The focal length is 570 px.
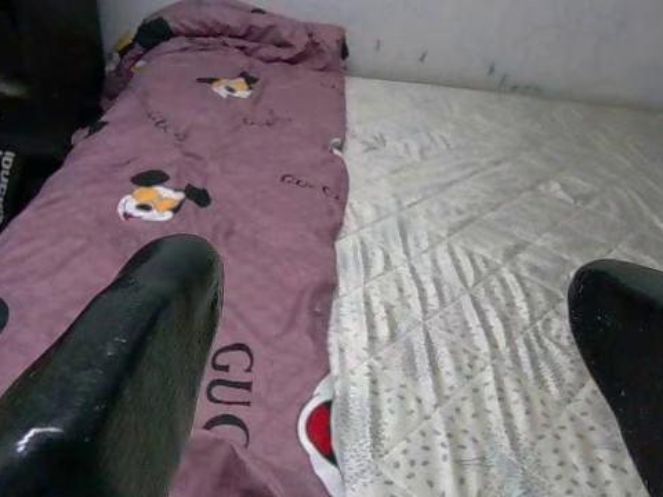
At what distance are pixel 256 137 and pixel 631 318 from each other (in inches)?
36.15

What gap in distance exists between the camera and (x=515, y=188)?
959 mm

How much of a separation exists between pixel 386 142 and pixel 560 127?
0.45 meters

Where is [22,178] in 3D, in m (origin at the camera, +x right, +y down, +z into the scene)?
(-0.554, -0.126, 1.049)

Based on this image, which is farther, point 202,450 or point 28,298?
point 28,298

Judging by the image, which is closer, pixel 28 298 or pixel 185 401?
pixel 185 401

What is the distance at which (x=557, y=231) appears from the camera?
33.53 inches

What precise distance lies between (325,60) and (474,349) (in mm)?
838

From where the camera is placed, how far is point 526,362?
0.61 meters

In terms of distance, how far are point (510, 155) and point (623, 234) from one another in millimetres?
286

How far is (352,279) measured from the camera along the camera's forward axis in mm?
706

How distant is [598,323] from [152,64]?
123.2cm

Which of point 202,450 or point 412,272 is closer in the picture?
point 202,450

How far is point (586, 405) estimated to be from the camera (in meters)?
0.57

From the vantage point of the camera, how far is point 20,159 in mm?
1036

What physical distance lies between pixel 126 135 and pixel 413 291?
0.53 metres

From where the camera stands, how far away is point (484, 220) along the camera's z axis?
0.86 m

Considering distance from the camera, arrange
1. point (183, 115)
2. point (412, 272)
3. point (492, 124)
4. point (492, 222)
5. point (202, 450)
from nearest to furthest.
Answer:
point (202, 450), point (412, 272), point (492, 222), point (183, 115), point (492, 124)

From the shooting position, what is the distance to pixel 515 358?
61.6cm

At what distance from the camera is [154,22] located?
124.6 centimetres

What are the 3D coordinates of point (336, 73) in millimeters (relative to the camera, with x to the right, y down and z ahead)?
(12, -389, 1252)

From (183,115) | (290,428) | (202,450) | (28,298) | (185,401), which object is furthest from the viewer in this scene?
(183,115)

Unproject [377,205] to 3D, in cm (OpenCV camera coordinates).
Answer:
(7.2, -6.7, 86.7)
